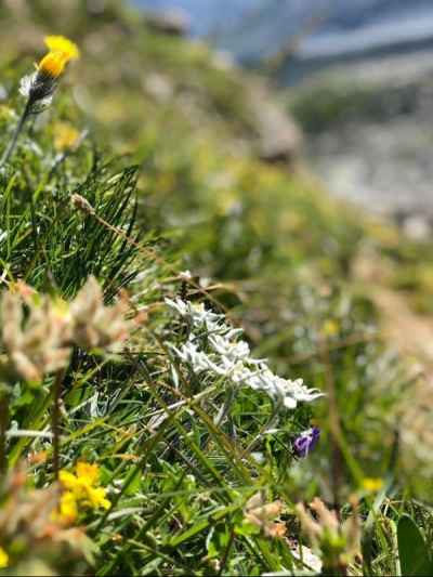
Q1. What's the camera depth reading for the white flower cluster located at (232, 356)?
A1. Approximately 24.7 inches.

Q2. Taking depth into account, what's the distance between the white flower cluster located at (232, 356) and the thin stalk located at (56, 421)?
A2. They're about 5.2 inches apart.

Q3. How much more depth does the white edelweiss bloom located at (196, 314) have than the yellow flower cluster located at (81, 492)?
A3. My estimate is 4.5 inches.

